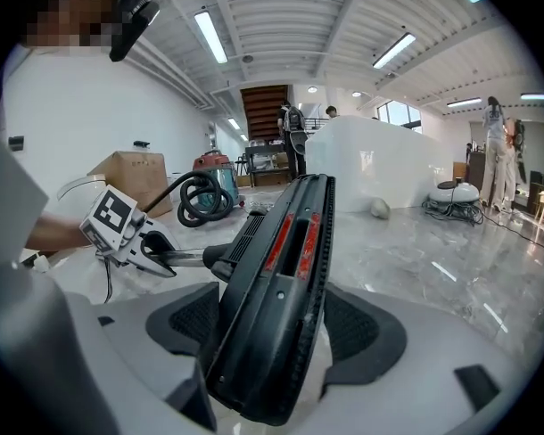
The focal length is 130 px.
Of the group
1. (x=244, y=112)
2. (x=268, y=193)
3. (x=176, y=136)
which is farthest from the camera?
(x=244, y=112)

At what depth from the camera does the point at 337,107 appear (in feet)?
8.65

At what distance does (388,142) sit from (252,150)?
2.42 metres

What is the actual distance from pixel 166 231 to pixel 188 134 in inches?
150.35

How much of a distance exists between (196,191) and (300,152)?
6.166 ft

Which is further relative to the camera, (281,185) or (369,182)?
(281,185)

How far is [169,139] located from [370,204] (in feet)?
11.22

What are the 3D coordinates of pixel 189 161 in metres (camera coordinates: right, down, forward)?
(-2.040, -1.387, 2.911)

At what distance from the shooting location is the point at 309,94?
3181 mm

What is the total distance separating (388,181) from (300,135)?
5.713 ft

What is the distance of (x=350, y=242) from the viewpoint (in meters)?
0.43

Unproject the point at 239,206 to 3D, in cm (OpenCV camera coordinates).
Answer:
(-27.9, -9.6, 114.0)

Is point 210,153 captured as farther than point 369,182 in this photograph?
Yes

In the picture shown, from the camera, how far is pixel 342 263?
33.8 centimetres

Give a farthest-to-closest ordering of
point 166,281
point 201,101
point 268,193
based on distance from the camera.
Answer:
point 201,101, point 268,193, point 166,281

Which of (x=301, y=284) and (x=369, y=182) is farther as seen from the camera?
(x=369, y=182)

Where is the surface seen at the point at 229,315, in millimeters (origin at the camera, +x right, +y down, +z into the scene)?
(-29, 67, 78)

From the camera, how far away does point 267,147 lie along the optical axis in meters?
2.54

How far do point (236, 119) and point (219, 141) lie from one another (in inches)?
43.27

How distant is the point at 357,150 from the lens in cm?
63.4

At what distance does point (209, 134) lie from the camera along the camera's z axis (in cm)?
387.5

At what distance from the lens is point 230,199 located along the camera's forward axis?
2.397 ft

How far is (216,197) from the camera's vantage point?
0.69 metres
